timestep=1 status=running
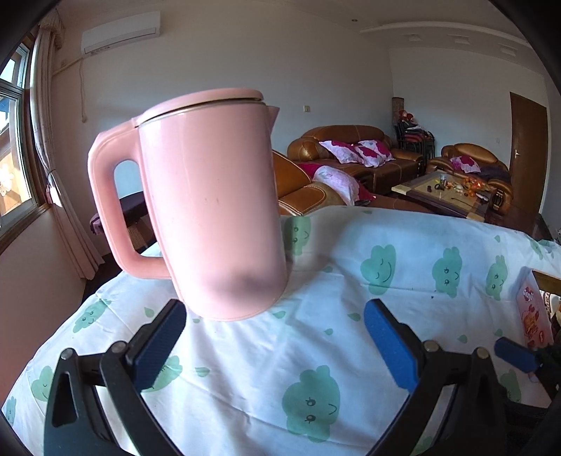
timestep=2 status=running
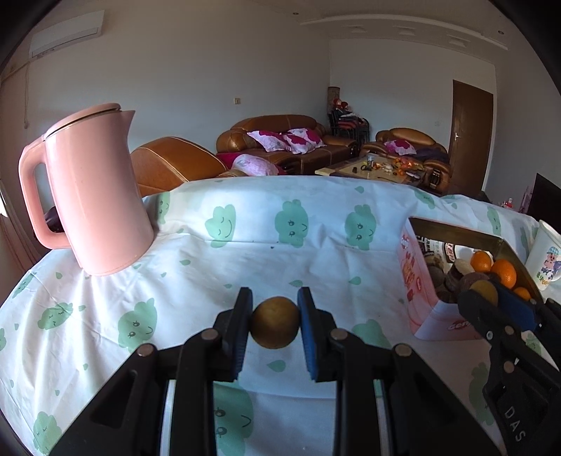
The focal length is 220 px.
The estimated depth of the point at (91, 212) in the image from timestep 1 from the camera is 1.456 metres.
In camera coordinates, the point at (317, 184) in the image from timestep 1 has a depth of 1.052 metres.
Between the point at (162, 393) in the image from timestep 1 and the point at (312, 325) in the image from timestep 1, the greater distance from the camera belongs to the point at (312, 325) in the image from timestep 1.
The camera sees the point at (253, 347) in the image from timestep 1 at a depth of 0.182 metres.
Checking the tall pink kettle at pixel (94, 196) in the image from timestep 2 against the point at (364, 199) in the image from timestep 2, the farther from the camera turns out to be the point at (364, 199) in the image from timestep 2.
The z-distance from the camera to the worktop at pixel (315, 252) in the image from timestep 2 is 0.256 metres.
